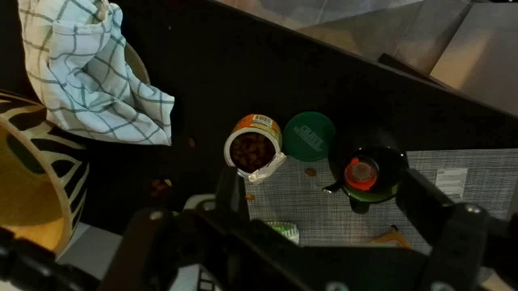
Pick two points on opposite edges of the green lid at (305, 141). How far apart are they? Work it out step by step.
True span ≈ 9.1 cm
Edge pixels: (300, 161), (315, 111)
Span in the image = √((315 − 300)² + (161 − 111)²) = 52 px
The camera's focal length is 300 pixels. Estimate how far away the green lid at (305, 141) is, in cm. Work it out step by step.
Depth = focal length × true span ÷ span in the image = 300 × 9.1 ÷ 52 = 52.5 cm
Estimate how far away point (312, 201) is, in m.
0.558
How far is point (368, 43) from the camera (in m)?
1.139
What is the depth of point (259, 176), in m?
0.456
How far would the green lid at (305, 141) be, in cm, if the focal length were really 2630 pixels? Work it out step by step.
Depth = focal length × true span ÷ span in the image = 2630 × 9.1 ÷ 52 = 460.2 cm
